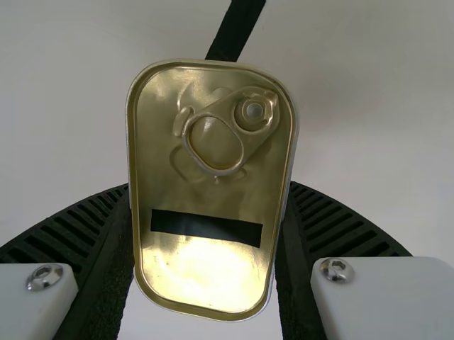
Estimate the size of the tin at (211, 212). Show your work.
Physical size ≈ 9.0 cm
Endpoints: (211, 61), (211, 318)
Apparent size = 318 - 61 = 257 px
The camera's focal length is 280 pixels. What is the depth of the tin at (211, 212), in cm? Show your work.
Depth = focal length · physical size / apparent size = 280 · 9.0 / 257 = 9.8 cm
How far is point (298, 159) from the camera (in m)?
0.188
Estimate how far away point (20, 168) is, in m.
0.216
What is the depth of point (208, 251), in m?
0.098
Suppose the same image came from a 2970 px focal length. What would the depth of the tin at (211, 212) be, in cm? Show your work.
Depth = focal length · physical size / apparent size = 2970 · 9.0 / 257 = 104.0 cm
